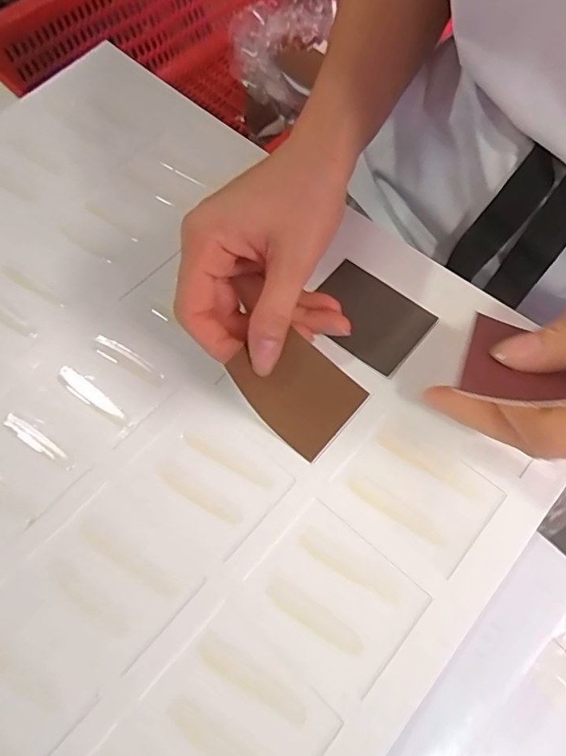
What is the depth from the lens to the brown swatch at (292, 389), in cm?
25.7
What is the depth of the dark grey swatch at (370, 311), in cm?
28.2
